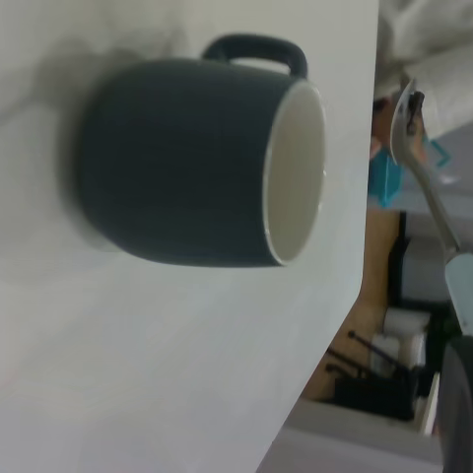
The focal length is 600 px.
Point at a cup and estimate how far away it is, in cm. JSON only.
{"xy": [193, 163], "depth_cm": 23.8}
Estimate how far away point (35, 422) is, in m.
0.268
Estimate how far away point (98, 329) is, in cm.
30.0
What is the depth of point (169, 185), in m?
0.243
